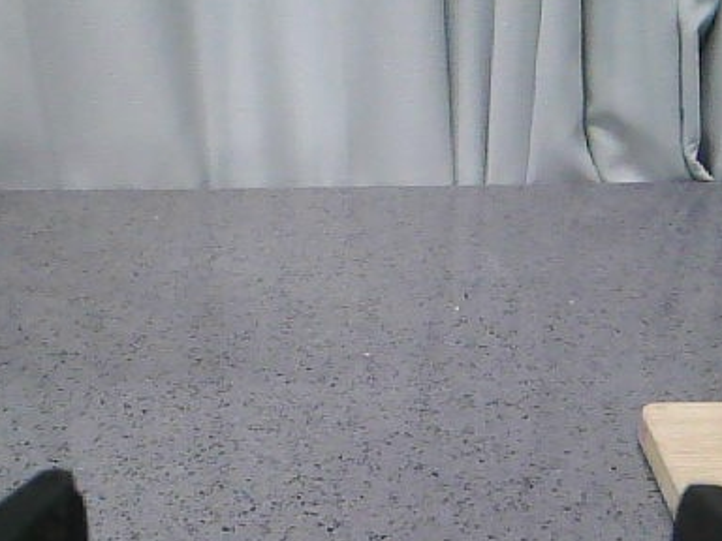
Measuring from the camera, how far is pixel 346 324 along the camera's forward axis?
550mm

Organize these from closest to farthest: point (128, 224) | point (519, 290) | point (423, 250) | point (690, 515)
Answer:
point (690, 515) < point (519, 290) < point (423, 250) < point (128, 224)

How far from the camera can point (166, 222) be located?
68.3cm

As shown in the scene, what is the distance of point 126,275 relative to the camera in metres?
0.609

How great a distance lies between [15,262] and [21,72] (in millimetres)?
155

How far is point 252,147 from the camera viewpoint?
2.421 ft

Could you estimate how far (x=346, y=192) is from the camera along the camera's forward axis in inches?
28.78

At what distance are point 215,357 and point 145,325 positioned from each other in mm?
58

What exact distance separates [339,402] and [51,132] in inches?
14.57

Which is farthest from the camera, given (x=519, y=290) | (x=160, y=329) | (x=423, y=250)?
(x=423, y=250)

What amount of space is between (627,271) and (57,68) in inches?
17.05

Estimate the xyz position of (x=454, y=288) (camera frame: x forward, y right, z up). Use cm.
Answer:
(58.8, 5.9, -1.1)

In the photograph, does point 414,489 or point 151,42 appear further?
point 151,42

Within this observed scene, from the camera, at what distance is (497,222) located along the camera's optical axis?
2.224 ft

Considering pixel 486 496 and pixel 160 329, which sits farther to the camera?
pixel 160 329

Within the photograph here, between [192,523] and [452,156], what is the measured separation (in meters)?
0.423

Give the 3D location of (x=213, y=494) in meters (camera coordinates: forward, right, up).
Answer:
(0.417, -0.066, -0.101)

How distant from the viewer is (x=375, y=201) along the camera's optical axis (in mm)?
712

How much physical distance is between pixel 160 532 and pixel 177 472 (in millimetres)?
39

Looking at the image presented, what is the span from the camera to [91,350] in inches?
20.82

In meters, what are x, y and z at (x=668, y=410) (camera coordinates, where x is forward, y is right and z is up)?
(0.434, 0.145, -0.066)

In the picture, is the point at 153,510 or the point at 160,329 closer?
the point at 153,510

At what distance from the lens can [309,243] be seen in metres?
0.649
